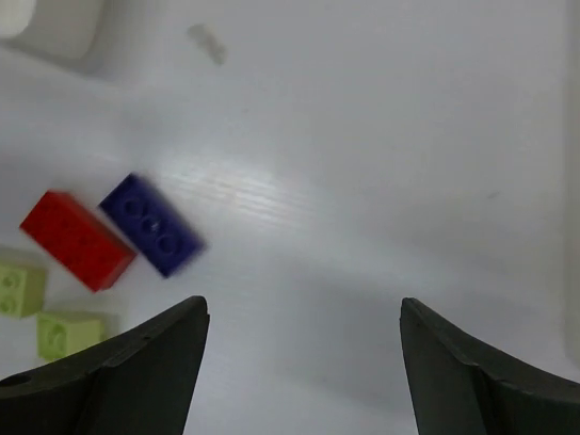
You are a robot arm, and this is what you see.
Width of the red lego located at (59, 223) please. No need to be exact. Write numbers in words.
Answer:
thirty-four millimetres
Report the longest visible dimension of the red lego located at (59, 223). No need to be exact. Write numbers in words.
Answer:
sixty-five millimetres
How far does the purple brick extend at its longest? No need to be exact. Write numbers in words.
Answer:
sixty-four millimetres
